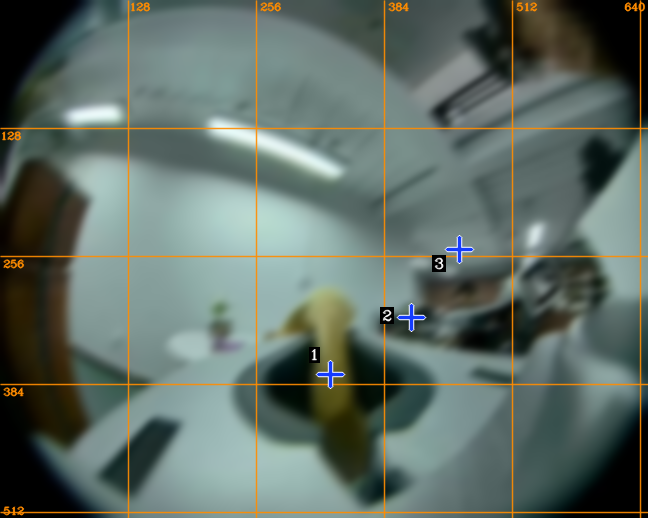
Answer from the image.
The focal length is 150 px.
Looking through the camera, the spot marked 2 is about 2.1 m away.
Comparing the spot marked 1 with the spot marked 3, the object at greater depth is the spot marked 3.
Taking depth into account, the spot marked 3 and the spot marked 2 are 2.7 m apart.
